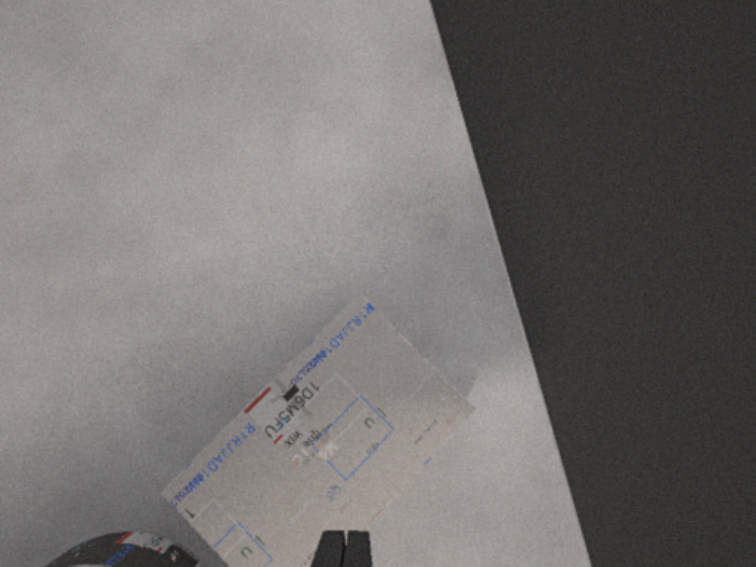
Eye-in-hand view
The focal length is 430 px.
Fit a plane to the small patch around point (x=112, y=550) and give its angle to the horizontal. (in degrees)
90
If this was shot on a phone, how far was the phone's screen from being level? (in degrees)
8
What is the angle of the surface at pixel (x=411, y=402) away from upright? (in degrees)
90
